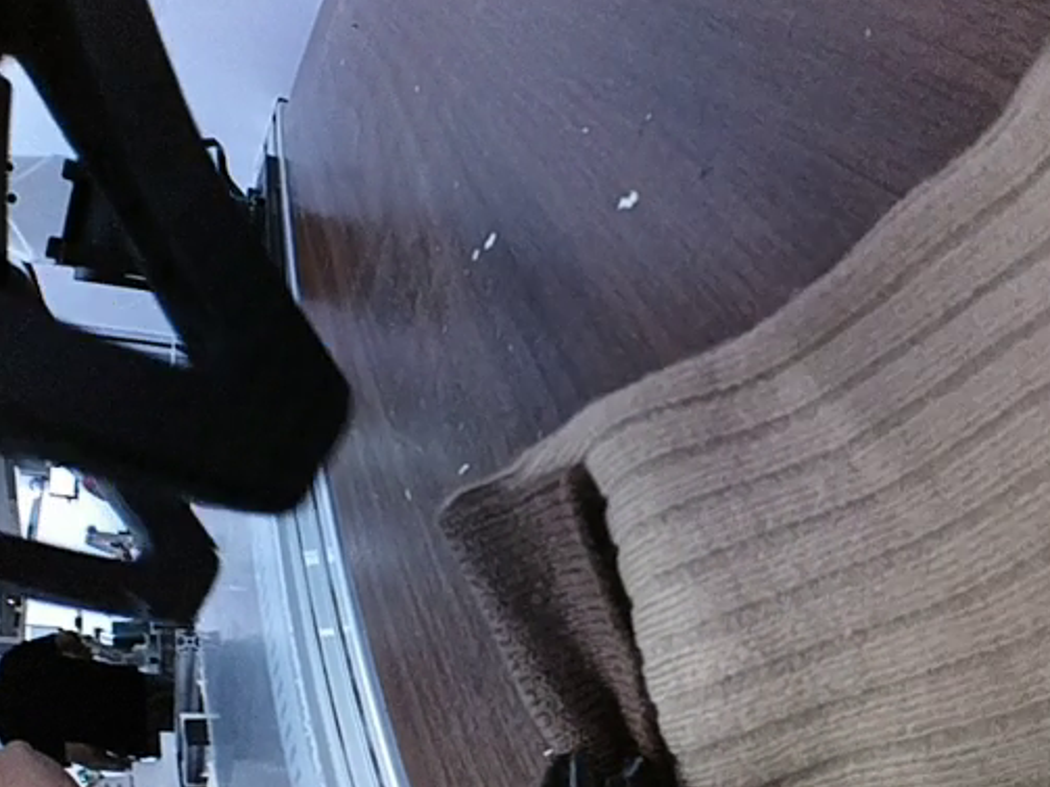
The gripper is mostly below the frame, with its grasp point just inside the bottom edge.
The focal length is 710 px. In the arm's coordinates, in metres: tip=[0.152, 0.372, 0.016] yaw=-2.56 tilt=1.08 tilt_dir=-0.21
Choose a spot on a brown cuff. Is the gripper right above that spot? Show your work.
Brown cuff: pixel (541, 600)
Spot straight below the gripper: (631, 777)
Gap right in the image ≈ -0.008 m
Gap up in the image ≈ 0.027 m
Image right, in the arm's axes = (cos(yaw), sin(yaw)) = (cos(-2.56), sin(-2.56)) = (-0.836, -0.549)
Image up, in the arm's axes = (-sin(yaw), cos(yaw)) = (0.549, -0.836)
Move = gap right × image right + gap up × image up = -0.008 × (-0.836, -0.549) + 0.027 × (0.549, -0.836) = (0.022, -0.018) m
New position = tip + move = (0.152, 0.372) + (0.022, -0.018) = (0.174, 0.354) m
Length of the move = √(0.022² + (-0.018)²) = 0.028 m
Lined up (within 0.02 m)? 0.028 ≥ 0.02, so no
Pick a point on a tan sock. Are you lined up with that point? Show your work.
Tan sock: pixel (915, 537)
Spot straight below the gripper: (631, 777)
Gap right in the image ≈ 0.048 m
Gap up in the image ≈ 0.032 m
Image right, in the arm's axes = (cos(yaw), sin(yaw)) = (cos(-2.56), sin(-2.56)) = (-0.836, -0.549)
Image up, in the arm's axes = (-sin(yaw), cos(yaw)) = (0.549, -0.836)
Move = gap right × image right + gap up × image up = 0.048 × (-0.836, -0.549) + 0.032 × (0.549, -0.836) = (-0.023, -0.053) m
New position = tip + move = (0.152, 0.372) + (-0.023, -0.053) = (0.129, 0.319) m
Length of the move = √((-0.023)² + (-0.053)²) = 0.058 m
Lined up (within 0.02 m)? 0.058 ≥ 0.02, so no
